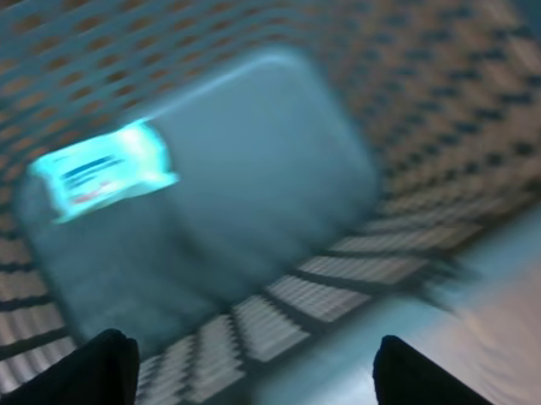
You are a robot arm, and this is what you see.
how far ahead along the gripper direction is the plastic bag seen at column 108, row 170
295 mm
Compute the lateral displacement of the plastic bag from the center of the fingertips.
left 142 mm
